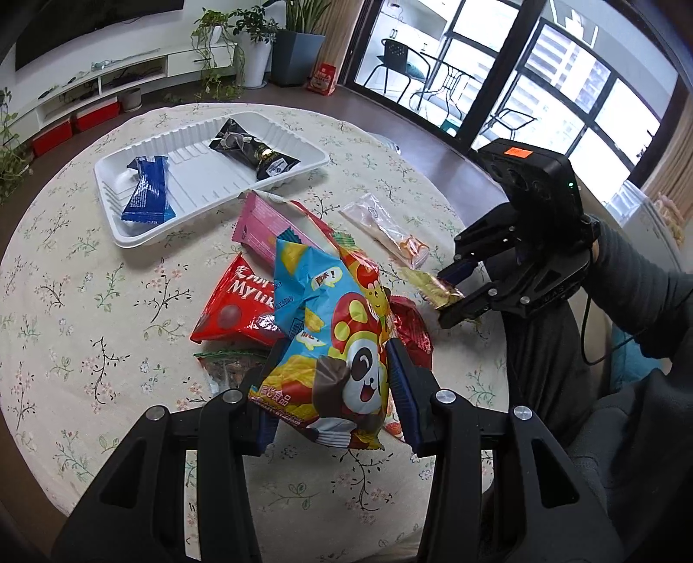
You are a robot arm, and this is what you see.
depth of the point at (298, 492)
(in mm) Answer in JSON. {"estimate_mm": 138}
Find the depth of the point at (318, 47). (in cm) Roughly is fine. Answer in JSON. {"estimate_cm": 167}
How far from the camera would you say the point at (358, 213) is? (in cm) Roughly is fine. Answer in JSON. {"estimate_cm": 31}
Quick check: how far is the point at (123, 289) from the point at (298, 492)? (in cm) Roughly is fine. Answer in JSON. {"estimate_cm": 22}
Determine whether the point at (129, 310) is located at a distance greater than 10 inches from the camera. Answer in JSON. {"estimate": false}
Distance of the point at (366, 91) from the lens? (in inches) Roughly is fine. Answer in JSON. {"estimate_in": 87}
